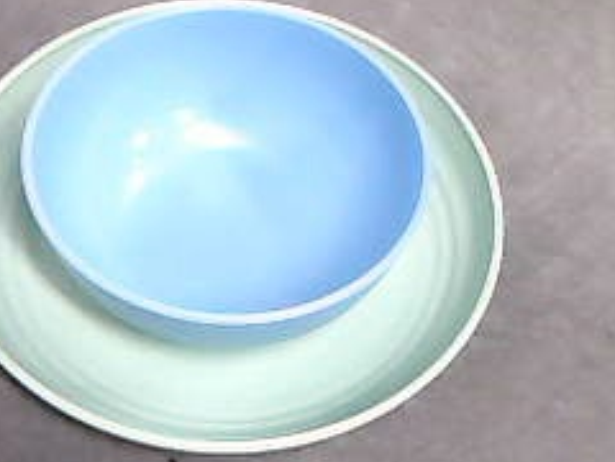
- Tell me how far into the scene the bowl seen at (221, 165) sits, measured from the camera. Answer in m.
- Roughly 0.453 metres.
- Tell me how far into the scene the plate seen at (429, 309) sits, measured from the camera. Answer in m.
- Roughly 0.425 metres.
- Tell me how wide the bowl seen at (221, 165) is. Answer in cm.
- About 13.6 centimetres across.
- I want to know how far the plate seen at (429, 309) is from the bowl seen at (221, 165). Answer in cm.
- I get 10.1 centimetres.
